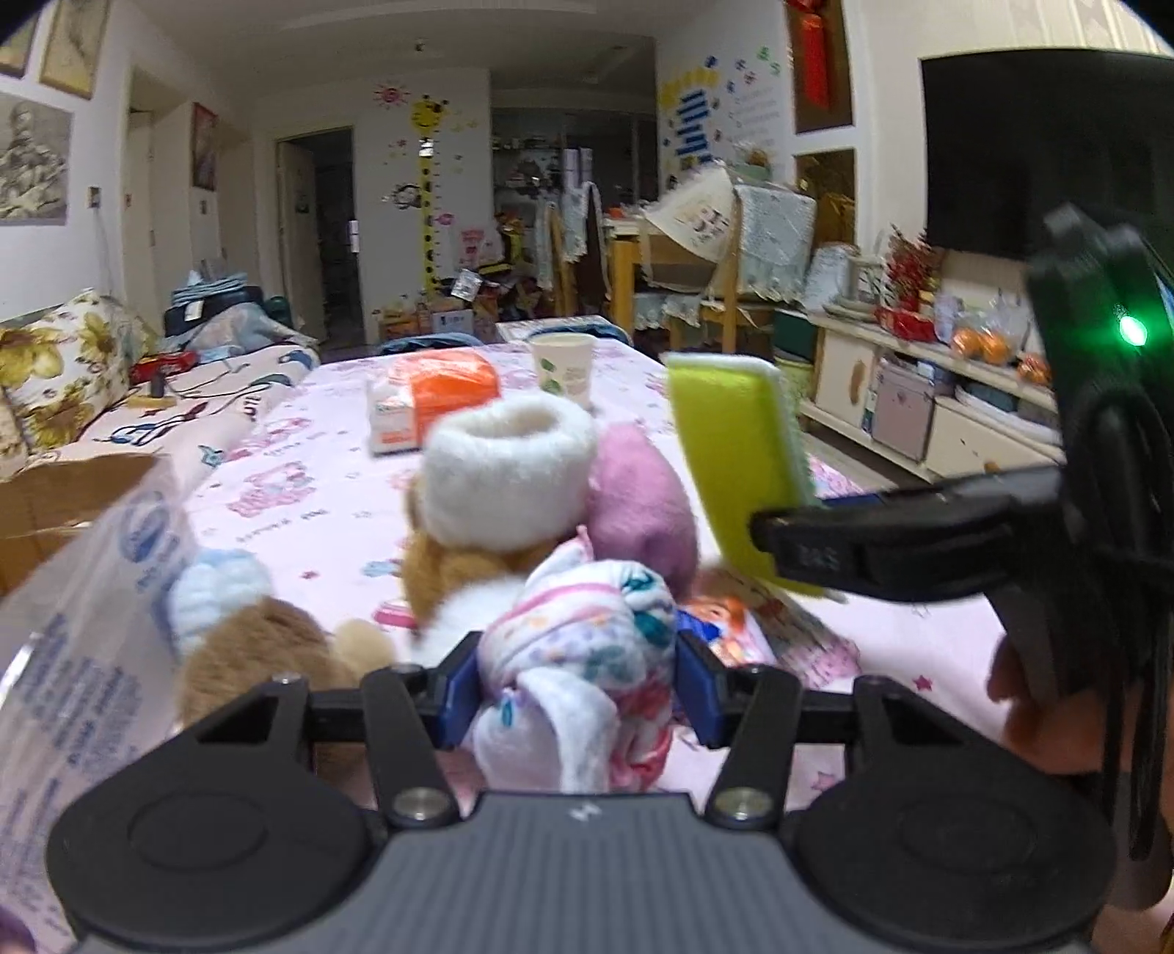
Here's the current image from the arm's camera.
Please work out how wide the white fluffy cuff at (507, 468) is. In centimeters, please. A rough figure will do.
6cm
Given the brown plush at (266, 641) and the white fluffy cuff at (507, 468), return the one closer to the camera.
The brown plush
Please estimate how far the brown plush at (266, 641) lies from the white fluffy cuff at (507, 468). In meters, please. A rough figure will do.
0.09m
